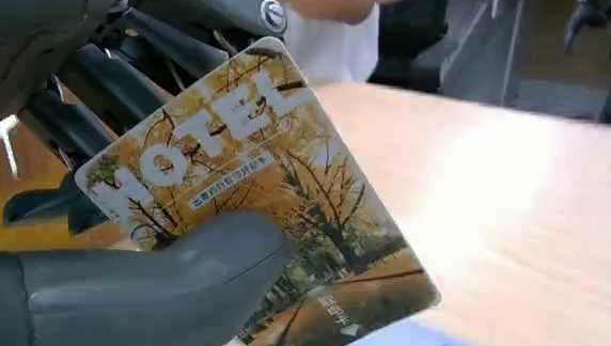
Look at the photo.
The range offset of pixel column 385, row 181 beyond pixel column 426, row 255 is 83 mm.
The distance separating pixel column 385, row 181 and pixel column 320, row 59 is roughly 492 mm.
The z-distance from the camera to pixel column 320, row 59 is 812 mm.
Behind pixel column 447, row 326, at a greater camera distance, sits pixel column 427, row 248, by 57 mm.
The actual distance between pixel column 426, row 255 and pixel column 447, row 326 is close to 57 mm.
